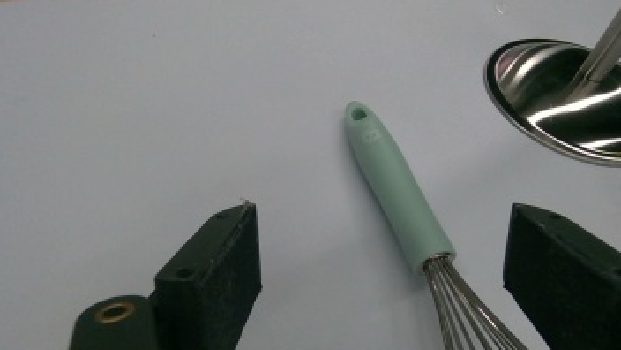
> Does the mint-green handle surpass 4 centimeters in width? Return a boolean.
false
